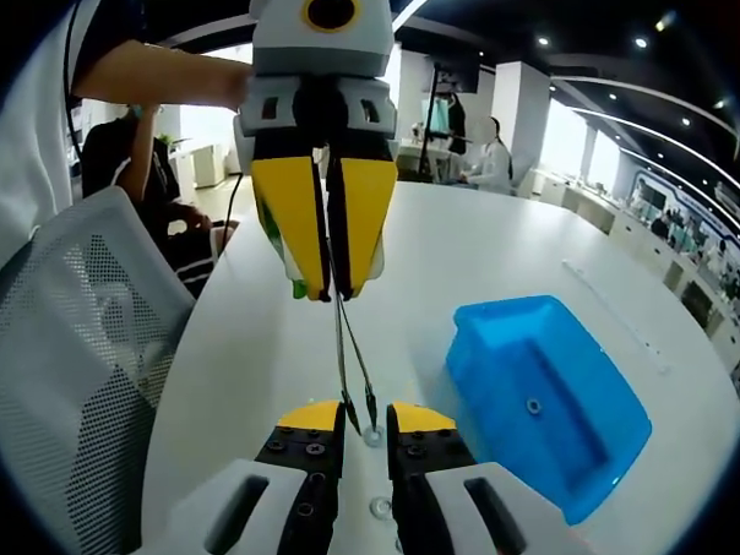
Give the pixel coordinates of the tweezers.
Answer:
(341,355)

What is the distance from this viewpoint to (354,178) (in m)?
0.09

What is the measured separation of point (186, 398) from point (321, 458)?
0.478 ft

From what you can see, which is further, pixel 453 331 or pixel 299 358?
pixel 453 331

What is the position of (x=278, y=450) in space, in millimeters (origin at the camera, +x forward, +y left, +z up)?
(68, 30, -57)

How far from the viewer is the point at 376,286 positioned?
0.28m

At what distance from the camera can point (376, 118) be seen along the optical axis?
4.13 inches

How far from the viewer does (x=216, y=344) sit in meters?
0.19

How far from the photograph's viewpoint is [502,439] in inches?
4.68

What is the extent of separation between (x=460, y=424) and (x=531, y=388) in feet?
0.25

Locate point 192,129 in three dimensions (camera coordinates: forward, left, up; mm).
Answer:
(2944, 2835, 2428)

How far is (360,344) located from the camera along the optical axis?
21.0cm

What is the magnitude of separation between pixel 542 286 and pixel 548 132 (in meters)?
4.54

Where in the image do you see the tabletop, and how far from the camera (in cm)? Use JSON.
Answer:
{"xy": [462, 244], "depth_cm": 39.6}

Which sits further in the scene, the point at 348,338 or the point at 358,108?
the point at 348,338

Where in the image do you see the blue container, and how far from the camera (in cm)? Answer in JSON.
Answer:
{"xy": [488, 366], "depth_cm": 13.9}

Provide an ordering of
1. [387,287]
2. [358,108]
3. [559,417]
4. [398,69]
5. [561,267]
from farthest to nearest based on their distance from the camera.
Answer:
1. [398,69]
2. [561,267]
3. [387,287]
4. [559,417]
5. [358,108]

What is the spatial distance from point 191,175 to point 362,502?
3.69 meters

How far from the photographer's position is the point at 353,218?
0.08m

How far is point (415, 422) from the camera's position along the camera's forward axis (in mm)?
85
